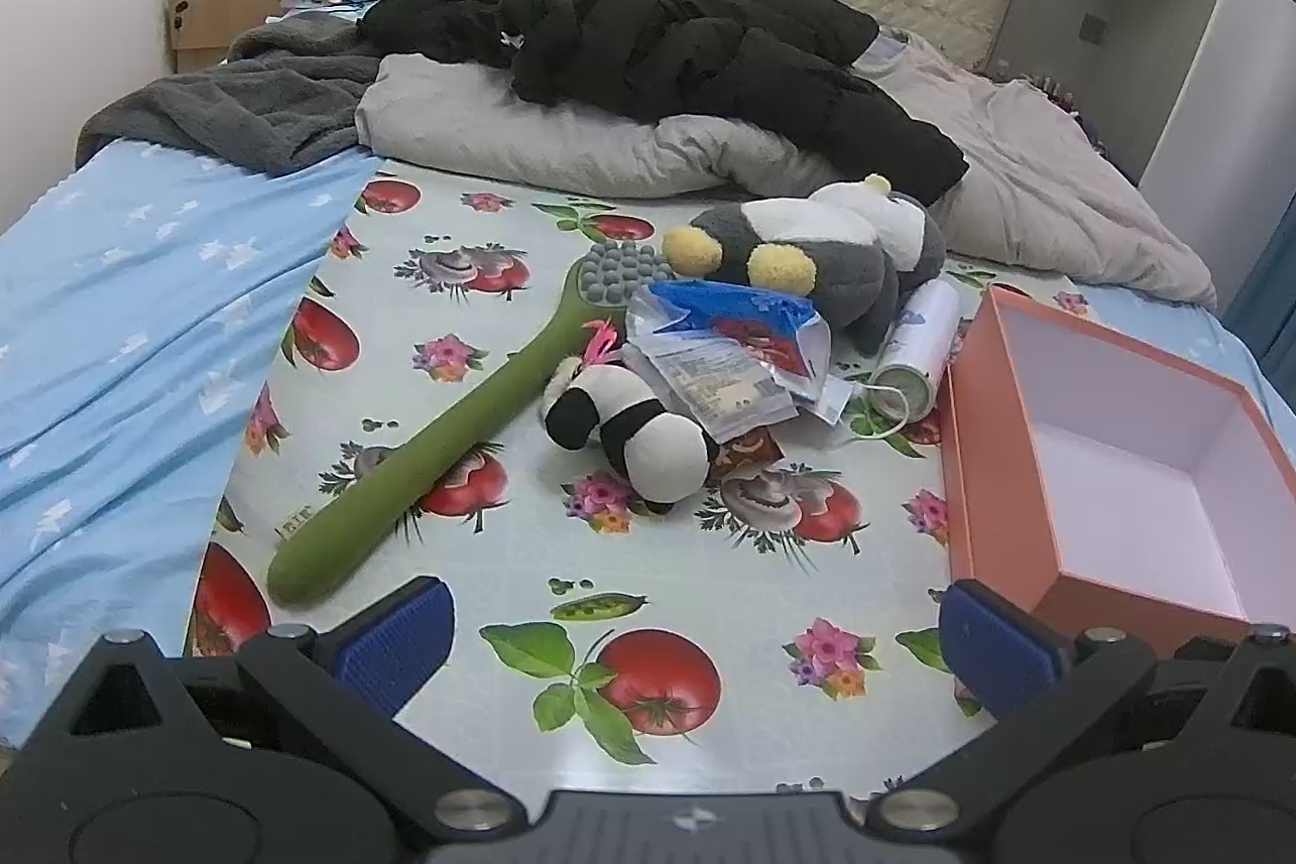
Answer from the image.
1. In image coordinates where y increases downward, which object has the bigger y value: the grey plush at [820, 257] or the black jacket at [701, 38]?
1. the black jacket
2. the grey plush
2.
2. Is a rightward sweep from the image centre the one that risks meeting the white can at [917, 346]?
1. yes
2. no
1.
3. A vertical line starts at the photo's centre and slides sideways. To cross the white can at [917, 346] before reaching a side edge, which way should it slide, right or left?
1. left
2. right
2.
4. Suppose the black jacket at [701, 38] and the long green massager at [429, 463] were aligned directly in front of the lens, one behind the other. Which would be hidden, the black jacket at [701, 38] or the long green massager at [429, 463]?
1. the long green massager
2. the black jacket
2.
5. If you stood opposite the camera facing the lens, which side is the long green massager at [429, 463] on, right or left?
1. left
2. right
2.
